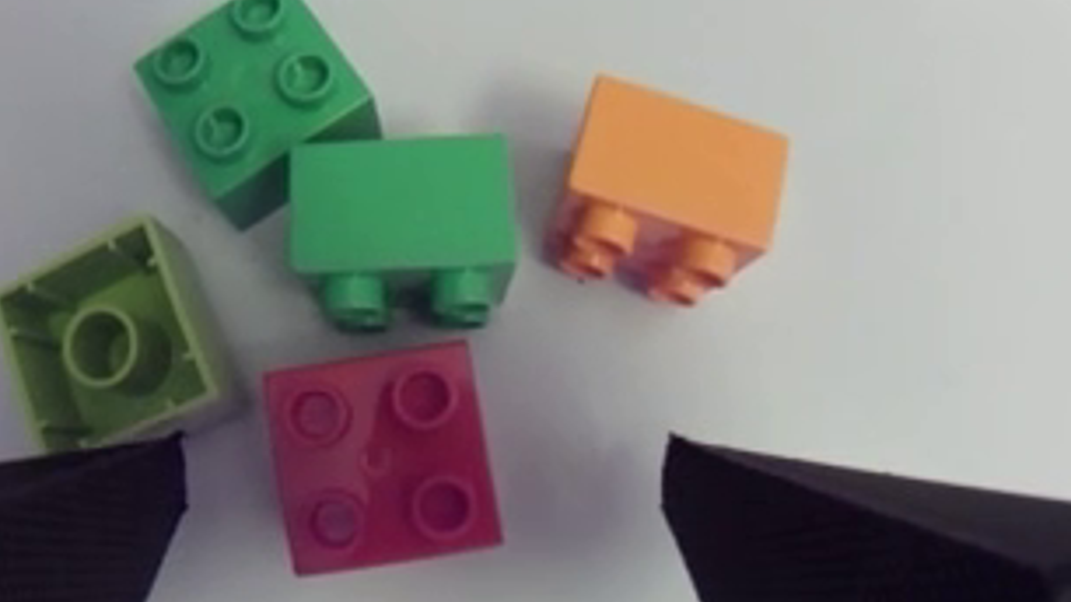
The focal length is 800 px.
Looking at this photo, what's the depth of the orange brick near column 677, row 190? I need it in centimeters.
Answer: 11.0 centimeters
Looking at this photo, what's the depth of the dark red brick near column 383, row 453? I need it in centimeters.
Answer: 11.3 centimeters
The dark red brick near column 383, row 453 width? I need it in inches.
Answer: 1.2 inches
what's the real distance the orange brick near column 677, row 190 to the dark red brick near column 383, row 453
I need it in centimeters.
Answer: 5.7 centimeters
